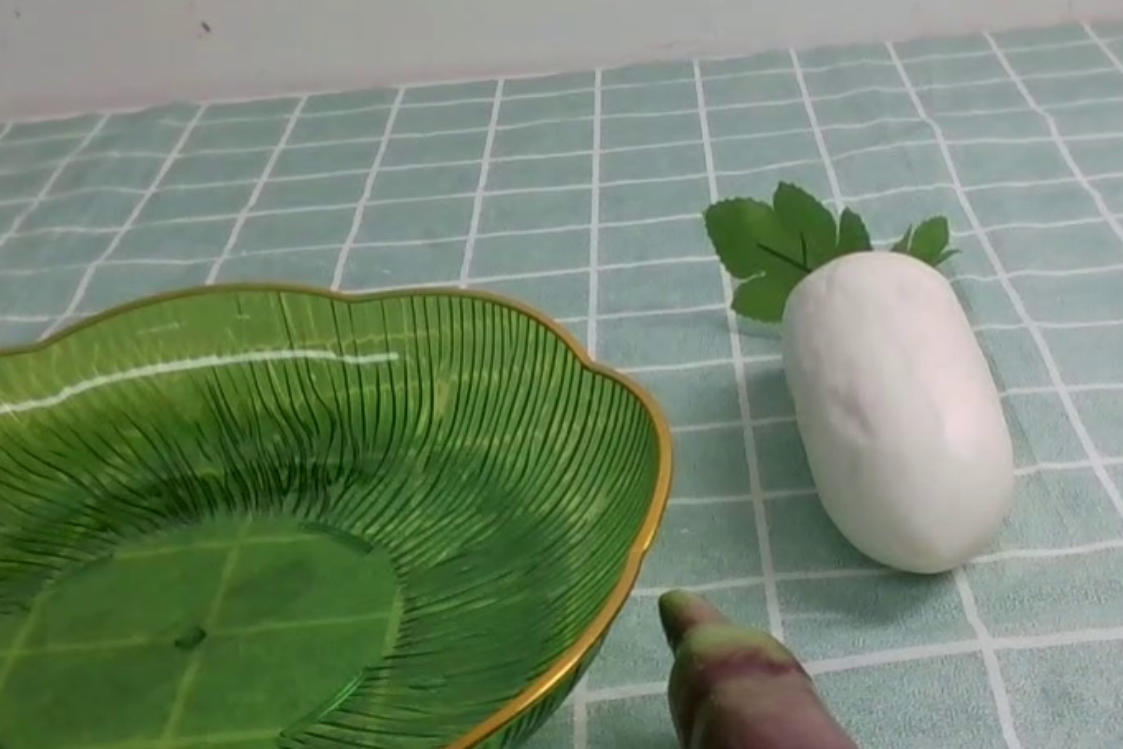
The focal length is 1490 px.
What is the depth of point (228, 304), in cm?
45.5
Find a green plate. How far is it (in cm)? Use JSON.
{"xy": [129, 609], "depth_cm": 39.0}
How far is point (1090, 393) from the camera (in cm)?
44.6
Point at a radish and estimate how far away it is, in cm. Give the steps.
Position in the image: (899, 411)
Edges: (794, 399), (975, 337)
Size in the image = sqrt((975 - 794)**2 + (399 - 337)**2) = 191 px
True size ~ 4.9 cm
Distance from the camera = focal length * true size / size in the image = 1490 * 4.9 / 191 = 38.2 cm
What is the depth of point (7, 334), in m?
0.537
